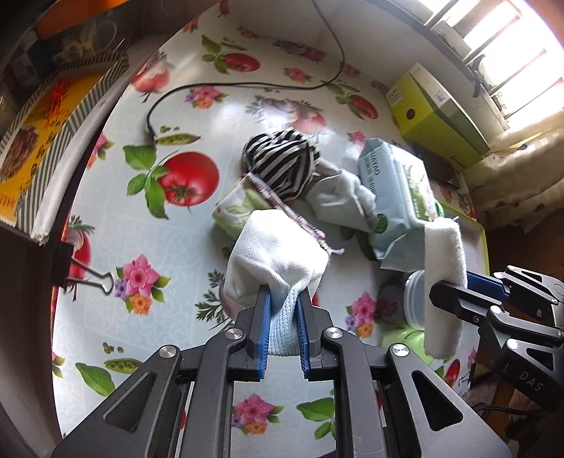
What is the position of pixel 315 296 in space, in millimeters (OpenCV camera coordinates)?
(37, 63, 222)

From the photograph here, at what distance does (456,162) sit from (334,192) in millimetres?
463

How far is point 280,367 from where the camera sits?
19.2 centimetres

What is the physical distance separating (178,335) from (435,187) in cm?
49.7

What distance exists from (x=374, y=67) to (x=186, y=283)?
22.73 inches

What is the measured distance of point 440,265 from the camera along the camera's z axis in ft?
0.360

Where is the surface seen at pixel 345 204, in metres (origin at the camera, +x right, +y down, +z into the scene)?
(0.065, -0.033, 0.210)

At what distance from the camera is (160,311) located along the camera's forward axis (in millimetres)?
173

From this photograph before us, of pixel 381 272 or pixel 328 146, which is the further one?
pixel 328 146

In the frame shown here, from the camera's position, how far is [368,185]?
0.848 feet

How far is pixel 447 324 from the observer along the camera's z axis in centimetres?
10.8

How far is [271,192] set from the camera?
0.647 ft

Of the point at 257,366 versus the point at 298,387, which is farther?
the point at 298,387

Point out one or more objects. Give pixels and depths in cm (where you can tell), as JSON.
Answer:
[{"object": "binder clip", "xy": [85, 271]}, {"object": "black-and-white striped cloth", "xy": [282, 164], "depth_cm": 19.2}, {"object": "black cable", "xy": [246, 83]}, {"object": "white knitted sock", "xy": [277, 254], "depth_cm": 11.5}, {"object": "green box", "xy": [434, 113], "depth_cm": 28.0}]

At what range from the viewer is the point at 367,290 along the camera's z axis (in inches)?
9.57

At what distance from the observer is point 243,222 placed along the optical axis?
0.190 m

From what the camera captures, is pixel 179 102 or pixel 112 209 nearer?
pixel 112 209

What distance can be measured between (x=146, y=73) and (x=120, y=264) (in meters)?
0.254
